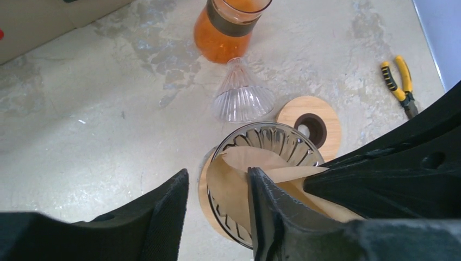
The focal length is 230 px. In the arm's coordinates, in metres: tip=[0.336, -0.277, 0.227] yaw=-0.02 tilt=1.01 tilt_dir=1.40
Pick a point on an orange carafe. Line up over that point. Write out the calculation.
Orange carafe: pixel (228, 18)
Going straight down, the gripper lands at: (193, 169)
Error right in the image: about 0.025 m
Error up in the image: about 0.176 m
Image right, in the arm's axes = (cos(yaw), sin(yaw)) = (cos(-0.02), sin(-0.02)) = (1.000, -0.020)
Image up, in the arm's axes = (-sin(yaw), cos(yaw)) = (0.020, 1.000)
Move = error right * image right + error up * image up = 0.025 * (1.000, -0.020) + 0.176 * (0.020, 1.000) = (0.029, 0.175) m
Target = tip + move = (0.336, -0.277) + (0.029, 0.175) = (0.365, -0.102) m
Distance to move = sqrt(0.029^2 + 0.175^2) = 0.177 m
Already lined up (within 0.02 m)? 0.177 >= 0.02, so no
